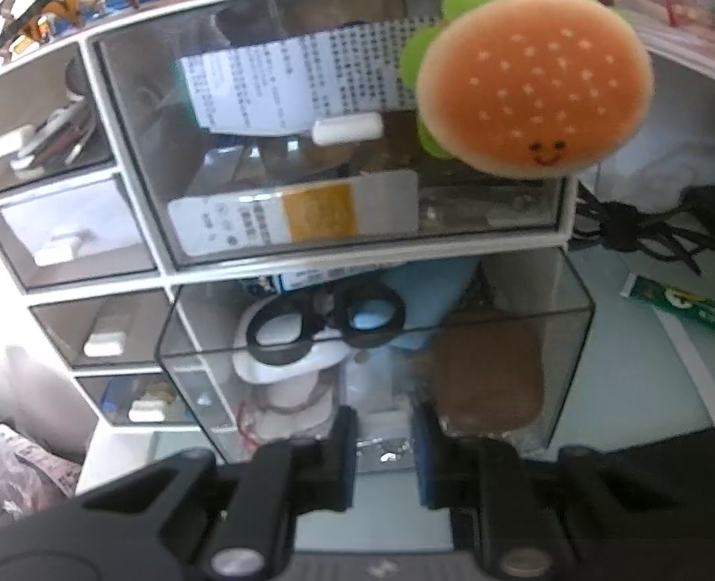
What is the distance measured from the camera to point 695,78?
0.258 m

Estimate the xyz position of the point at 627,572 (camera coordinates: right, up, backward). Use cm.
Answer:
(3.6, -3.8, -5.0)

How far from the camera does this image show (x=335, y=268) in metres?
0.173

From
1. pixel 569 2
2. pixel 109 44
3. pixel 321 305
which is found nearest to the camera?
pixel 569 2

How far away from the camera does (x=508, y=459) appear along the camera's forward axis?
85 mm

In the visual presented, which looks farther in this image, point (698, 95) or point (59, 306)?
point (698, 95)

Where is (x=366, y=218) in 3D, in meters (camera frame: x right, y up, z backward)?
(0.003, 0.023, -0.158)

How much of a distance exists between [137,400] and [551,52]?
0.220 m

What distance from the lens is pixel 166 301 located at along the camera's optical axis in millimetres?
177

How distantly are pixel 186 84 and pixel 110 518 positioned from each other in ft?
0.389

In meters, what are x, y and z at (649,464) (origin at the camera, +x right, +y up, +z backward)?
(0.129, -0.077, -0.177)

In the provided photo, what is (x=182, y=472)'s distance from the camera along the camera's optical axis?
83 millimetres

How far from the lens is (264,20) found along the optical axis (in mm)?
117

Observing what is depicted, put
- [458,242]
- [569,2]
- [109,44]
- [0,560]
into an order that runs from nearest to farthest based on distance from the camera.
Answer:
[0,560] → [569,2] → [109,44] → [458,242]

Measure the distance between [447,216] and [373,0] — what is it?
0.075 meters

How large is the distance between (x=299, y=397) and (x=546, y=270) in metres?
0.099

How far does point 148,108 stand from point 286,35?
4.8cm

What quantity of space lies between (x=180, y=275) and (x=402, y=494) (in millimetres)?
126

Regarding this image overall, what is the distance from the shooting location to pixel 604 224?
10.77 inches

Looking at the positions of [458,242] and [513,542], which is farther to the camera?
[458,242]

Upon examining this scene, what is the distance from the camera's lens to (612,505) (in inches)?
2.66

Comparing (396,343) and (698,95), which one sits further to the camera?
(698,95)

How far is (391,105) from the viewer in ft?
0.435
